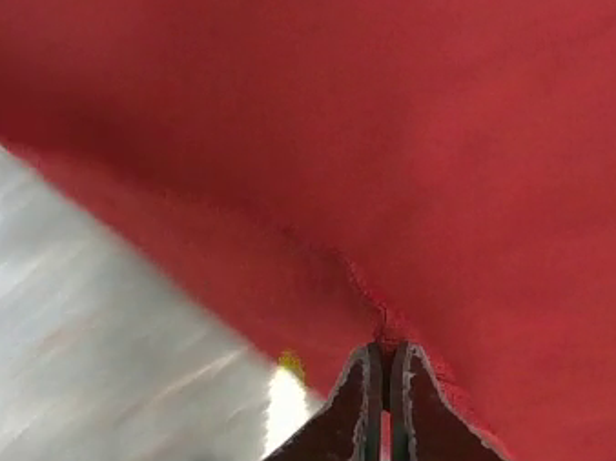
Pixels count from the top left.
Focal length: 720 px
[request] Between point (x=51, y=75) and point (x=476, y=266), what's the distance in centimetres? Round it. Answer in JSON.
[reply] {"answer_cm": 18}
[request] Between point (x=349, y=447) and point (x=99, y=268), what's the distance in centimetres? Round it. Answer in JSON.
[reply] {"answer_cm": 19}
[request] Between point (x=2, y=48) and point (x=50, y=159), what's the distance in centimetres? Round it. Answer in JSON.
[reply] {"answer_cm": 4}
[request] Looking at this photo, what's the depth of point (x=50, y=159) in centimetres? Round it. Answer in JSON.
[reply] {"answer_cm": 25}
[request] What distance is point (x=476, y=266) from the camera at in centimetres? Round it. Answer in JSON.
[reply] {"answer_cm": 30}
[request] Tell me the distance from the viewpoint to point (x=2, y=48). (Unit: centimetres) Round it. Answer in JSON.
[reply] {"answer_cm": 24}
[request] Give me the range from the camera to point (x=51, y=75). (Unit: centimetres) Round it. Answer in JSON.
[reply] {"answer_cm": 24}
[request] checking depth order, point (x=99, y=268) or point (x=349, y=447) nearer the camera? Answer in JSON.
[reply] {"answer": "point (x=349, y=447)"}
